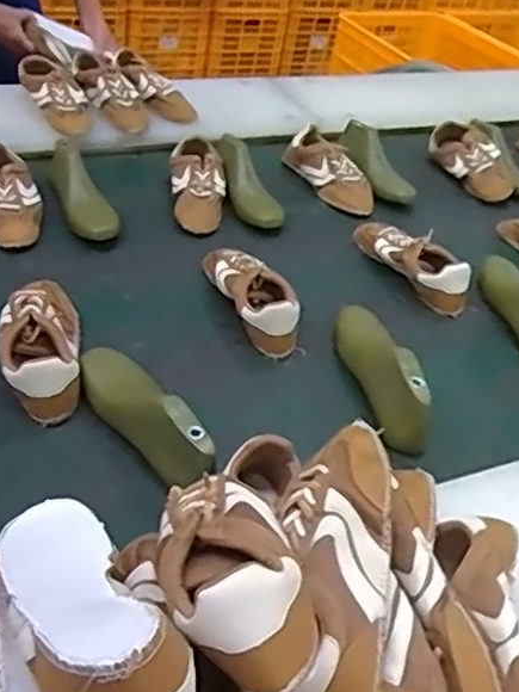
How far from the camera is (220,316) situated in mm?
980

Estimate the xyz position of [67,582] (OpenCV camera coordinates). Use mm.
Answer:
(-124, 152, 464)

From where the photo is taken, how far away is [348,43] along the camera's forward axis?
6.903 feet

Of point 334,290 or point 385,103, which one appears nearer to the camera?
point 334,290

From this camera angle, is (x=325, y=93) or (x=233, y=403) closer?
(x=233, y=403)

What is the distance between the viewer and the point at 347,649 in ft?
1.66

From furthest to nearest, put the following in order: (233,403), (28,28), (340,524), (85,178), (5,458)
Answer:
(28,28) > (85,178) > (233,403) > (5,458) > (340,524)

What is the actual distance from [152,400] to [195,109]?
800 mm

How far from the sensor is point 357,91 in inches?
66.18

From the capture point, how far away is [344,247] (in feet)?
3.83

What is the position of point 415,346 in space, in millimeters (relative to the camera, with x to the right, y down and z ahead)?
(221, -1, 1031)

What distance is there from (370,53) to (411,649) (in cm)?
193.9

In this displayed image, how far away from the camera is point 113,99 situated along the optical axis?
126.7 cm

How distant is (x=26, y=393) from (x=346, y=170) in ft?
2.49

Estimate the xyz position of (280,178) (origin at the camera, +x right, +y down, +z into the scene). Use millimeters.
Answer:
(39, -307, 1296)

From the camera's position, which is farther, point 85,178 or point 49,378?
point 85,178

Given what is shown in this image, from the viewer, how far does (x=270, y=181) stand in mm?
1263

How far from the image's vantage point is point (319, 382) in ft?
2.99

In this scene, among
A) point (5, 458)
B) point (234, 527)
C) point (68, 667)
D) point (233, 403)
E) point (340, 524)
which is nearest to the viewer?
point (68, 667)

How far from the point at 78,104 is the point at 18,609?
1.02m

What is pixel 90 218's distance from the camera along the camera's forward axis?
1.04 m

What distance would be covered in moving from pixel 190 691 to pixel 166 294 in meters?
0.65

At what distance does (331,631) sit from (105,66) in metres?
1.13
